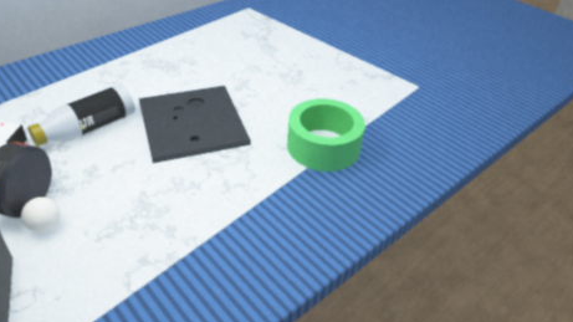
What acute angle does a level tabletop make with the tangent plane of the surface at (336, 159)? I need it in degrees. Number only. 90
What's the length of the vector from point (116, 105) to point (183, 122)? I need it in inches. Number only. 3.9
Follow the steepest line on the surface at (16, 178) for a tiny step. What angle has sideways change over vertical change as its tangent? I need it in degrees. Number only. 0
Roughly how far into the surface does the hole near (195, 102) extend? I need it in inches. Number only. 0.2
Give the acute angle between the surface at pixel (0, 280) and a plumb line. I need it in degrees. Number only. 0
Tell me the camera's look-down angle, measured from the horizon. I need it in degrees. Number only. 42
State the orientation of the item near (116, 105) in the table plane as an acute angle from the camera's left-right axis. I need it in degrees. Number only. 44
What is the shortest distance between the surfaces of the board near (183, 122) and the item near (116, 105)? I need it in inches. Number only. 0.4
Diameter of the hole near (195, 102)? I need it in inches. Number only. 1.1
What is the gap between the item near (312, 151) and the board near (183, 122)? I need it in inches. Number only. 2.0
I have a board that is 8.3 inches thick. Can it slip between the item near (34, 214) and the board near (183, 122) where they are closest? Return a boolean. False
